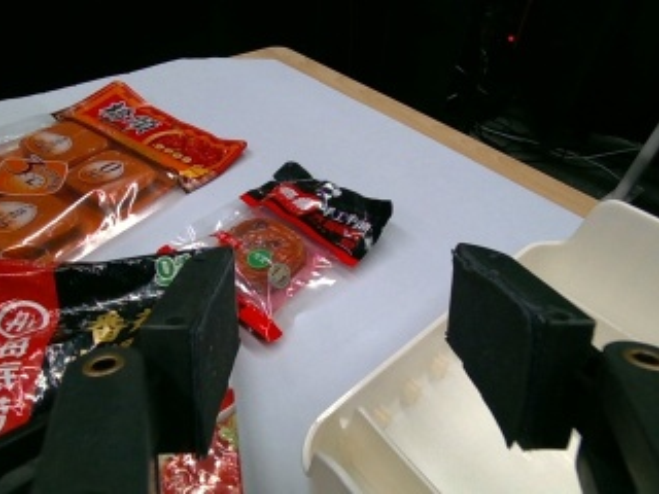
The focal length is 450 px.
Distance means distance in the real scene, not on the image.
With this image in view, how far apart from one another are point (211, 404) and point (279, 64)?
59.7cm

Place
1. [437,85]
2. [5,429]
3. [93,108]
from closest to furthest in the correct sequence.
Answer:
[5,429] < [93,108] < [437,85]

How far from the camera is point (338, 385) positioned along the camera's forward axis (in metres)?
0.262

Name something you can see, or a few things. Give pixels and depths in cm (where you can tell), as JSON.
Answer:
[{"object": "big red-and-black bag", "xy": [15, 340], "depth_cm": 23.7}, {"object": "small black packet", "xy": [324, 215], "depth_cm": 36.2}, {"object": "clear red-edged packet", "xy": [268, 252]}]

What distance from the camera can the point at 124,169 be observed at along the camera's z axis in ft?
1.211

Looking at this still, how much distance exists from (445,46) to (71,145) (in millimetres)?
1439

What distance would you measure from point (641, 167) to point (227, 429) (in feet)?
5.531

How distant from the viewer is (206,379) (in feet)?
0.239

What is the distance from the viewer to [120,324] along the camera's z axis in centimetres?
25.9

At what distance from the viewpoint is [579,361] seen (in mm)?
69

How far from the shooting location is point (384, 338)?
0.290m

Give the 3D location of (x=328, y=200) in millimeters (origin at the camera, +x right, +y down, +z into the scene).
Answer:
(-1, -38, 372)

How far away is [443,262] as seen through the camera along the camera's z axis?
0.349 meters

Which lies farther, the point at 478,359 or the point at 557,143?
the point at 557,143

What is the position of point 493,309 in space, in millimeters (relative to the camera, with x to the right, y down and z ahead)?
(29, 11, 82)

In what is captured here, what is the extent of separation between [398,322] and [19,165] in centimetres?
32.2

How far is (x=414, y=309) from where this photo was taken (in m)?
0.311

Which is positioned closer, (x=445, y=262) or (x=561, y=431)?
(x=561, y=431)
